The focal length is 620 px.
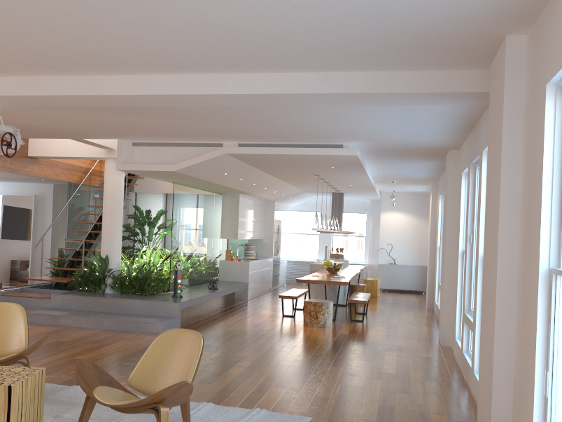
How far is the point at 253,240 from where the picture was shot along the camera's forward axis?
15935mm

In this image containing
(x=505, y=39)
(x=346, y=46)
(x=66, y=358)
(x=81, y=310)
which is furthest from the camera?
(x=81, y=310)

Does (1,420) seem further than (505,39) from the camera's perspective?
No

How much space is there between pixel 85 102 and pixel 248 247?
953 centimetres

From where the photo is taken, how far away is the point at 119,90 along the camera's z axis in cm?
547

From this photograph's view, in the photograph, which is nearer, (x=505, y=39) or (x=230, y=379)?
(x=505, y=39)

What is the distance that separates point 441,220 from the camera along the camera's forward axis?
11.9 metres

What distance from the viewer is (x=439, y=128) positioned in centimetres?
703

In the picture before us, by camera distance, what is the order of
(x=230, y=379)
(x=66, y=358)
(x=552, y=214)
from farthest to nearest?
1. (x=66, y=358)
2. (x=230, y=379)
3. (x=552, y=214)

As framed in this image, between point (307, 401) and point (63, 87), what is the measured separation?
3.55 metres

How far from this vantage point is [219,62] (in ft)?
16.2

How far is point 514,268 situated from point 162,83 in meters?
3.24

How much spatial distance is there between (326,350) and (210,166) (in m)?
3.15

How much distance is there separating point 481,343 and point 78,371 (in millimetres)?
2889

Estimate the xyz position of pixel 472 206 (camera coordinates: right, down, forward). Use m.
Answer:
(2.16, -0.05, 7.09)

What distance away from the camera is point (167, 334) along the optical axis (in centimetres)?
452

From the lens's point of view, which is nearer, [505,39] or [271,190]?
[505,39]

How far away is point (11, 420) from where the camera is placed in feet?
11.6

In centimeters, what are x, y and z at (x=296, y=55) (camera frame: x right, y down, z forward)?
(11, -116, 469)

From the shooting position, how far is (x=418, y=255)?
1714 centimetres

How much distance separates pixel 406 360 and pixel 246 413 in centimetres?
310

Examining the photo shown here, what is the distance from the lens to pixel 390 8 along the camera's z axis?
366 cm

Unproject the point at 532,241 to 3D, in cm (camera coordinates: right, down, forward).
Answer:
(144, 17, 359)
